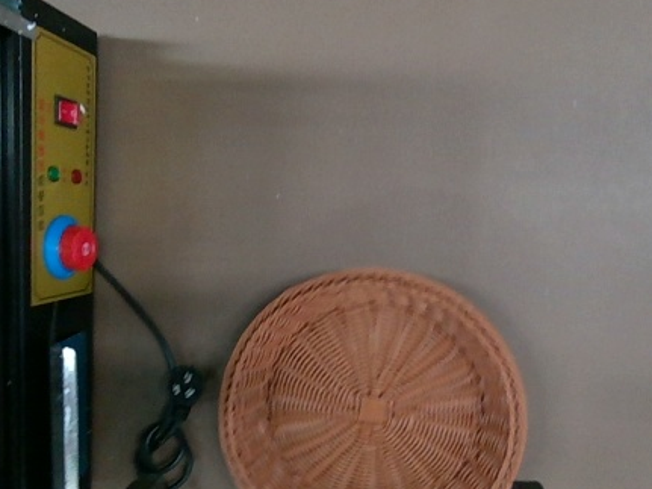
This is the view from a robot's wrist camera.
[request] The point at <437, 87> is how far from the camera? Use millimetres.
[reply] 573 mm
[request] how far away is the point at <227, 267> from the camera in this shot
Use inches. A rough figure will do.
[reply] 24 in
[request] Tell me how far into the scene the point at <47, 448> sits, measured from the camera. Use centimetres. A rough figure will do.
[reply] 56 cm
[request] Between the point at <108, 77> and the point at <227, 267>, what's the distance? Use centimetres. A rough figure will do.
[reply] 22 cm
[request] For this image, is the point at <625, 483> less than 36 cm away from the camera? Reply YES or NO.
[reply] NO
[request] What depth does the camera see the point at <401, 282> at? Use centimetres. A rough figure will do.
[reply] 53 cm
